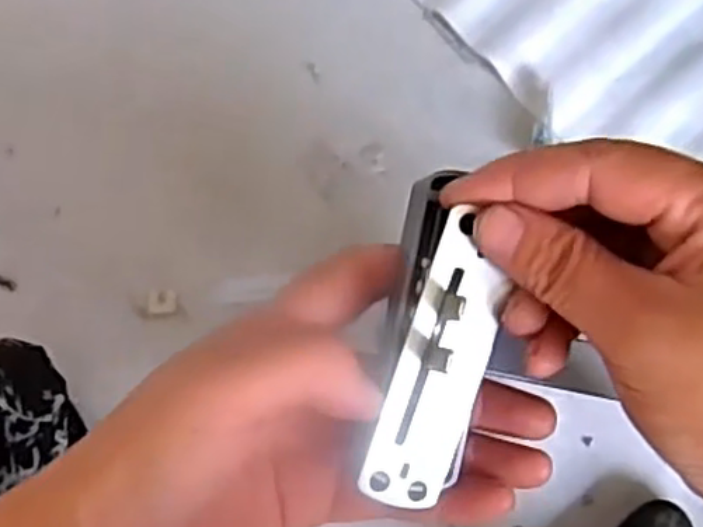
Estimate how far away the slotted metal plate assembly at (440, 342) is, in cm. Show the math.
Edges: (453, 174), (389, 507)
Physical size ~ 10.6 cm
Size in pixels = sqrt((453 - 389)**2 + (507 - 174)**2) = 339 px
Focal length ~ 890 px
Depth = focal length * physical size / size in pixels = 890 * 10.6 / 339 = 27.8 cm
